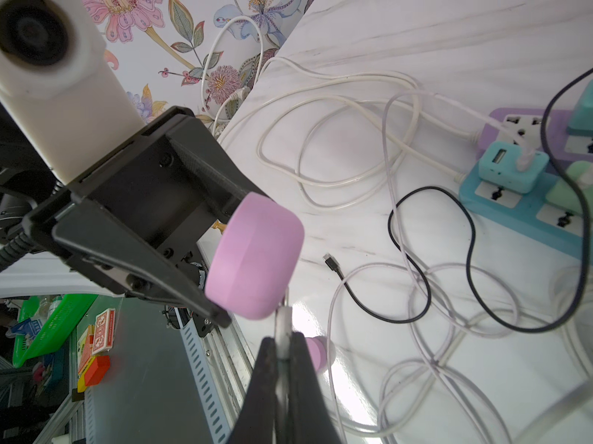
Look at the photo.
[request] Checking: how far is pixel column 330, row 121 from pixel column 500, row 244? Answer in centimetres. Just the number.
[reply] 28.5
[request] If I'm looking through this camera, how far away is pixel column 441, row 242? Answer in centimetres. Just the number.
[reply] 30.4
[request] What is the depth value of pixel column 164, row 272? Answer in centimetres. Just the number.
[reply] 8.9
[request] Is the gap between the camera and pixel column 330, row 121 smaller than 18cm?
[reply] No
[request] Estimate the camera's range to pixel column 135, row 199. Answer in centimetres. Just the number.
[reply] 11.8
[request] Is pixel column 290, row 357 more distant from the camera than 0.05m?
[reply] Yes
